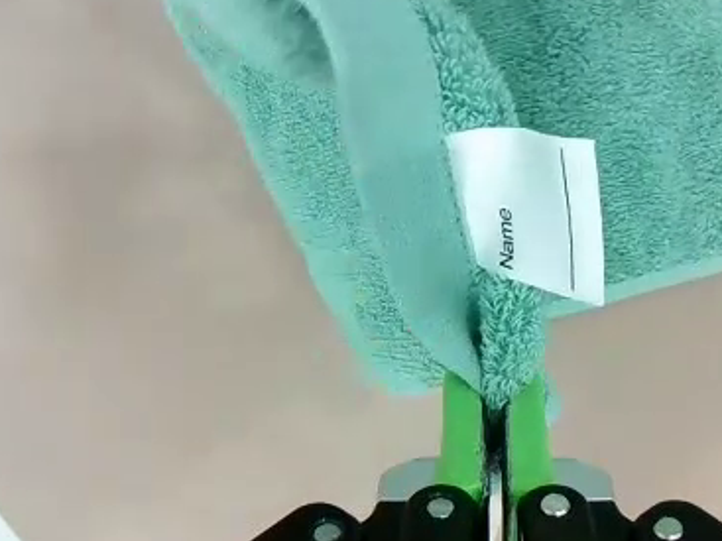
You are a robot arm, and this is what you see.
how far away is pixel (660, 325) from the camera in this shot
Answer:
24.2cm
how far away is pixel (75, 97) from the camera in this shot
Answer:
25.0cm
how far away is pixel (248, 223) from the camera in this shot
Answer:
25.8cm
